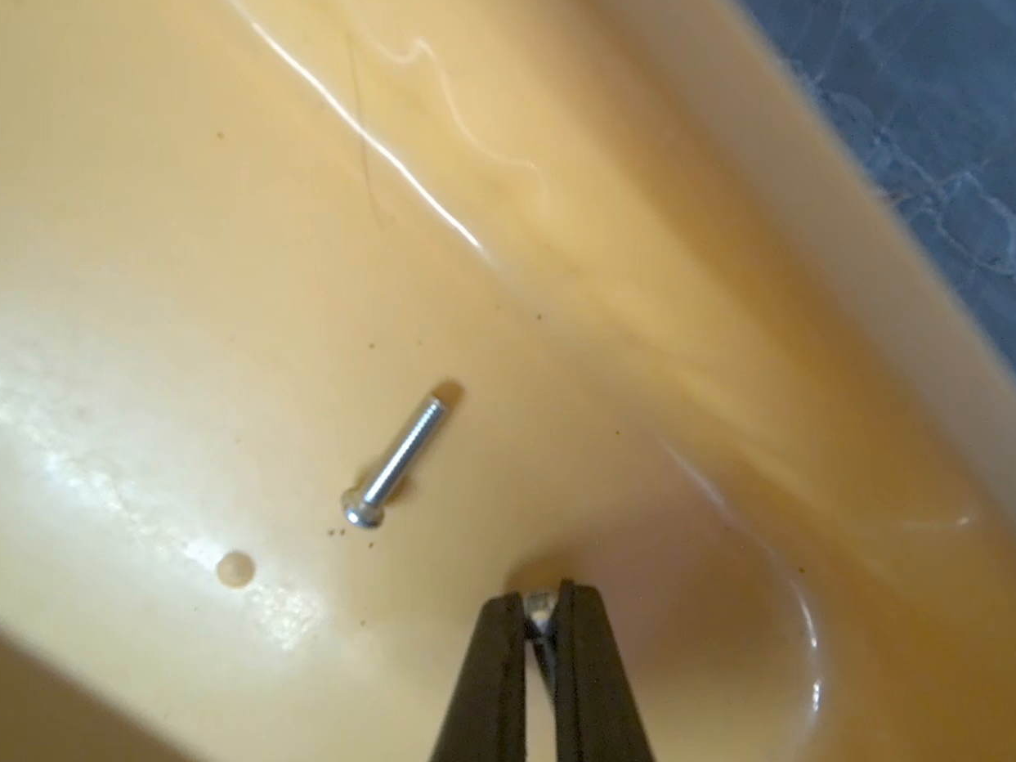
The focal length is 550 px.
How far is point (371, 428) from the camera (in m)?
0.093
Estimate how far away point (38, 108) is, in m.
0.079
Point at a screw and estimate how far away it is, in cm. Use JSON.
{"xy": [367, 498], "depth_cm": 9.4}
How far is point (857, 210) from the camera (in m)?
0.102
